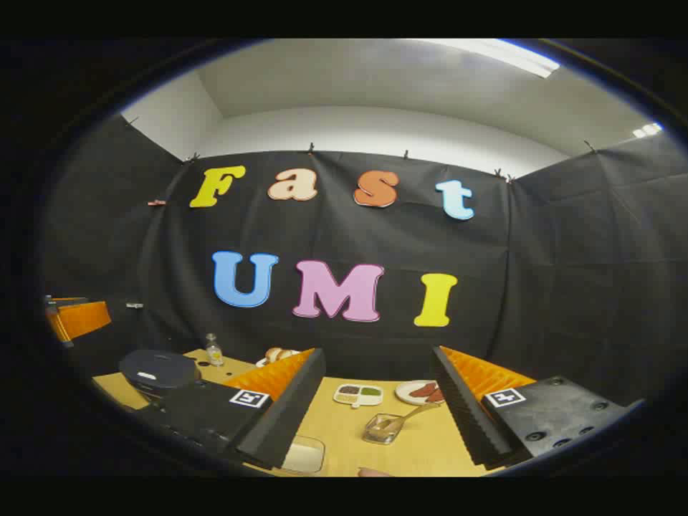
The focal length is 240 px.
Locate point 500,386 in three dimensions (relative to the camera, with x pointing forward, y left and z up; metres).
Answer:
(0.069, -0.068, -0.067)

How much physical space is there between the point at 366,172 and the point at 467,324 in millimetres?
926

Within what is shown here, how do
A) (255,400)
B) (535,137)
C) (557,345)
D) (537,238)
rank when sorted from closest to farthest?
(255,400) → (557,345) → (537,238) → (535,137)

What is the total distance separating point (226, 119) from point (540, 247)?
1.925 m

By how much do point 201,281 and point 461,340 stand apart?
1.264 m

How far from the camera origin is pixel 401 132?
49.12 inches

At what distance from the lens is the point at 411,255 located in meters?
0.927

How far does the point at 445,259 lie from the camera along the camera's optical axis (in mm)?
917

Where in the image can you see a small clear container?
[380,428]

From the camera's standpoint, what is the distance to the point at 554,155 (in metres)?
1.125

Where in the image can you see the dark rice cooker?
(158, 371)

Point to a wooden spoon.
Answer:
(413, 413)

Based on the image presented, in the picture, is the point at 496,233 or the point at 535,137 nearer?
the point at 496,233

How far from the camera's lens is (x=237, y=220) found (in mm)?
1006

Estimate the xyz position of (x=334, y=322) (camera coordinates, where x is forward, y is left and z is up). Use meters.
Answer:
(0.917, 0.046, -0.303)

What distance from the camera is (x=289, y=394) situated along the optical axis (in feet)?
0.273

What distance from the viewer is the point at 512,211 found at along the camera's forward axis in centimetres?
92.6

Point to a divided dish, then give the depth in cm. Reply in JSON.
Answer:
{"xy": [359, 394], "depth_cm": 69.1}

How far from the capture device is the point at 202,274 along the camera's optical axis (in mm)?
957

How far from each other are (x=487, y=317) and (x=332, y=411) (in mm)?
816

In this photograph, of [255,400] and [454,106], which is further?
[454,106]
